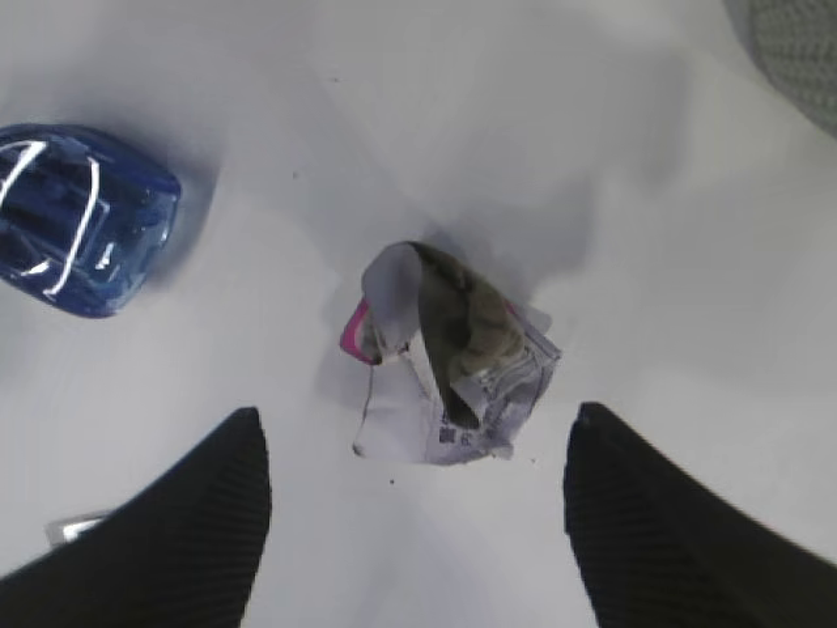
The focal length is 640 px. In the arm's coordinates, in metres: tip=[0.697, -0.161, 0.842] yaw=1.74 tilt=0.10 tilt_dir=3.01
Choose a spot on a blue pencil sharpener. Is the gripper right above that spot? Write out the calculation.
Blue pencil sharpener: at (88, 206)
Going straight down, the gripper lands at: (407, 346)
Offset right in the picture ≈ -0.067 m
Offset up in the picture ≈ 0.036 m
Picture right, in the arm's axes = (cos(yaw), sin(yaw)) = (cos(1.74), sin(1.74)) = (-0.168, 0.986)
Picture up, in the arm's axes = (-sin(yaw), cos(yaw)) = (-0.986, -0.168)
Move = offset right × picture right + offset up × picture up = -0.067 × (-0.168, 0.986) + 0.036 × (-0.986, -0.168) = (-0.024, -0.072) m
New position = tip + move = (0.697, -0.161) + (-0.024, -0.072) = (0.673, -0.233) m
Length of the move = √((-0.024)² + (-0.072)²) = 0.076 m
Lined up (within 0.02 m)? 0.076 ≥ 0.02, so no
